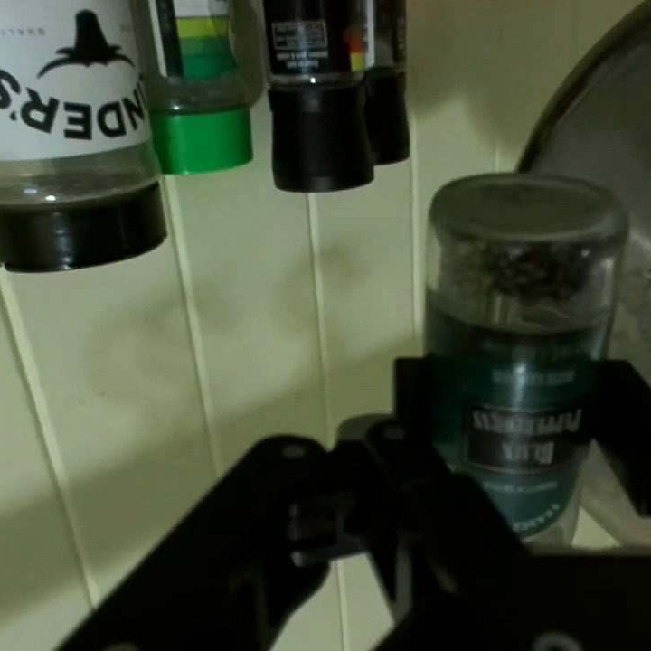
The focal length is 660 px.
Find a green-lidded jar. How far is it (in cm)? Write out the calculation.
Location: (528, 229)
Edges: (425, 338), (596, 367)
Size in the image = sqrt((596 - 425)^2 + (367 - 338)^2) = 173 px
True size ≈ 3.8 cm
Depth = focal length * true size / size in the image = 660 * 3.8 / 173 = 14.5 cm
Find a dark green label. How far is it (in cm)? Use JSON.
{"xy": [512, 378], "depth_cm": 13.9}
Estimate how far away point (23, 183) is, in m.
0.22
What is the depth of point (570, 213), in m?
0.14
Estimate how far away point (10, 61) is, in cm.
20.3
